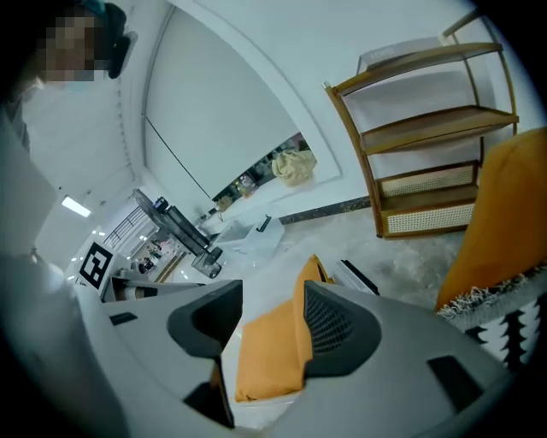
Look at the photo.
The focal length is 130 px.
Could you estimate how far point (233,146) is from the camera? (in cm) around 110.0 cm
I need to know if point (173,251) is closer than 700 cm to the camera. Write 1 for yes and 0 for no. 1
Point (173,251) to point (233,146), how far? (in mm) around 3864 mm
